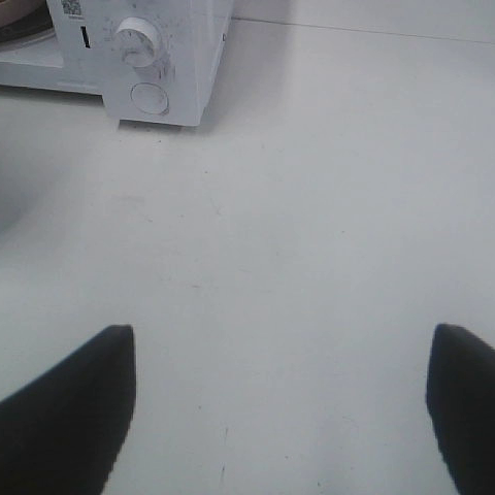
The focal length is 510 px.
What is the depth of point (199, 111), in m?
0.506
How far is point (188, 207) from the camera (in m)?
0.471
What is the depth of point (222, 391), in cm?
36.4
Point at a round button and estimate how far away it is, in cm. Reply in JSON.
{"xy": [147, 97], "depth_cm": 49.3}
